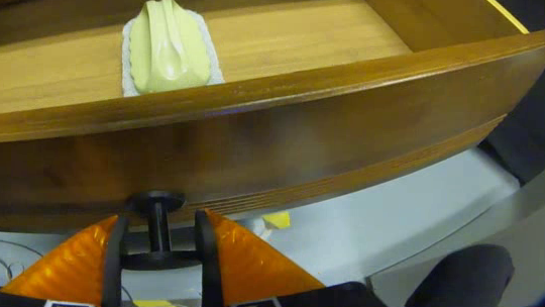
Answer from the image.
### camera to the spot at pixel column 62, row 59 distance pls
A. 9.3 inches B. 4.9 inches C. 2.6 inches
A

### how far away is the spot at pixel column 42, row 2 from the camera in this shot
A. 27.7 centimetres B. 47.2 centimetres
A

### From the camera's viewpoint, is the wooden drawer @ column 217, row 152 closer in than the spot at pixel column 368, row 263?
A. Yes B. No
A

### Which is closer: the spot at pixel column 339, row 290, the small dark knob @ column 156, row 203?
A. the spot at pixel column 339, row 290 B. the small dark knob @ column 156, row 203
A

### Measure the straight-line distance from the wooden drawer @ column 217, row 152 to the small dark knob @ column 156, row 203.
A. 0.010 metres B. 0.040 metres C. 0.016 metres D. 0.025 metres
B

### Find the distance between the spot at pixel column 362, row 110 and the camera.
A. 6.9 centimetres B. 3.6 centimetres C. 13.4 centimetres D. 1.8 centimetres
C

